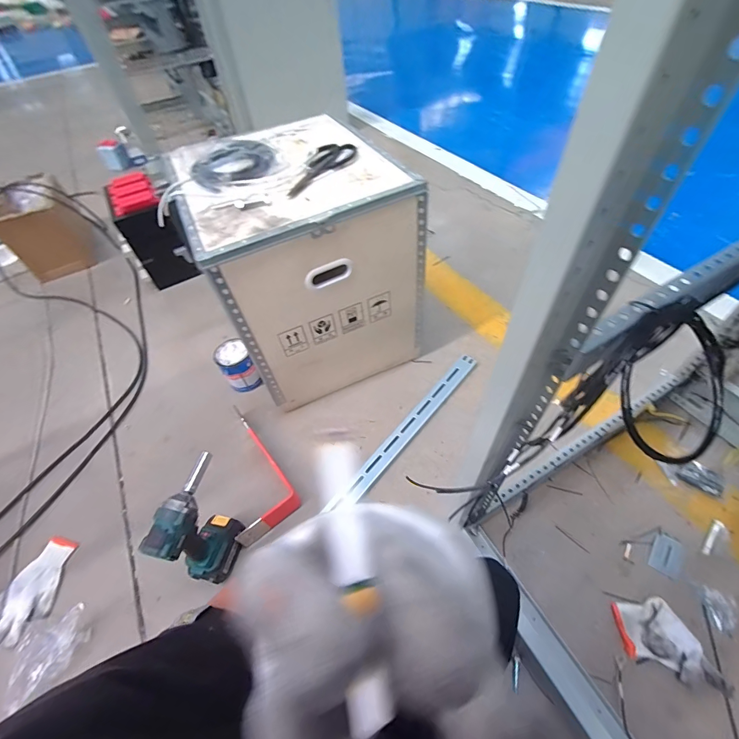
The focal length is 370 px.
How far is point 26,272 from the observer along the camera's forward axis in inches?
58.12

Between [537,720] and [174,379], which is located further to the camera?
[174,379]

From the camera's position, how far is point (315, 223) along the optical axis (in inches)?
26.28

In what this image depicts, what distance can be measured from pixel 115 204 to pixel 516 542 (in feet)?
5.068

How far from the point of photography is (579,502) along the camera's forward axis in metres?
0.843

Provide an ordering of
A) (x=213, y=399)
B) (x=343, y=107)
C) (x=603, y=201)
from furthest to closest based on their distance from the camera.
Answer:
(x=343, y=107) > (x=213, y=399) > (x=603, y=201)

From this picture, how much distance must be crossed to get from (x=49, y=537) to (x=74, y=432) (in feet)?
0.992

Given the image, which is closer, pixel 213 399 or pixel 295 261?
pixel 295 261

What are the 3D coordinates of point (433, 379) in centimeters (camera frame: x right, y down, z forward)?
(18.6, 3.0, 106.7)

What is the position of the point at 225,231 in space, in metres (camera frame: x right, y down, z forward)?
(-0.263, -0.252, 0.668)

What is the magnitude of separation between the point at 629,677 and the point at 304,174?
1.132 m

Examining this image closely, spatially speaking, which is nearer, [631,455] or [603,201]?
[603,201]

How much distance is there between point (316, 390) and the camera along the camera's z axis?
1030mm

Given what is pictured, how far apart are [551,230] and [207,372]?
1085mm

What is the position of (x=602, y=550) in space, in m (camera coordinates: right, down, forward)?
(0.500, 0.388, 0.785)

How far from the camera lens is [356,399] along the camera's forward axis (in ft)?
3.482

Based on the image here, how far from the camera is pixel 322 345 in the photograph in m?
0.895

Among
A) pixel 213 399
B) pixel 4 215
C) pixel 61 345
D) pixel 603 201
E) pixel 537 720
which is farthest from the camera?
pixel 4 215

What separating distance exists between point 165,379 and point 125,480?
0.312 metres

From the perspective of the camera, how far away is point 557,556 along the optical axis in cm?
77.7

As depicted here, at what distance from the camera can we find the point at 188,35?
6.016ft

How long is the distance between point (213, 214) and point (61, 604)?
89.6cm

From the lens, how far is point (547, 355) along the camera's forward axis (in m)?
0.397
